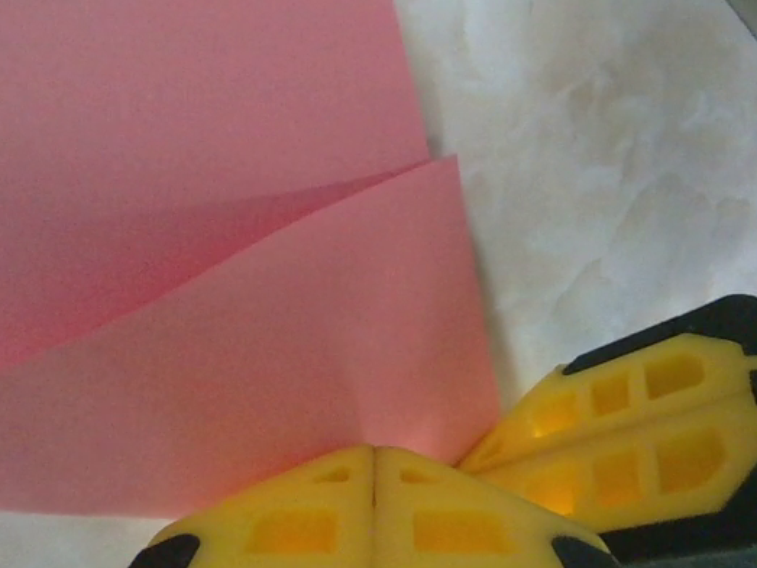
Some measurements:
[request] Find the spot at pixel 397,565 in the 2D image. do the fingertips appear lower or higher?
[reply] The fingertips are higher in the 2D image.
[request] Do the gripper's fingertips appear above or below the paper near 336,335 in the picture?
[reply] The gripper's fingertips appear below the paper near 336,335 in the picture.
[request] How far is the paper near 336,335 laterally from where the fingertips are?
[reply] Around 0.6 cm left.
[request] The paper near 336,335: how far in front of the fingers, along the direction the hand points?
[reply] Roughly 1.0 cm ahead of the tips.
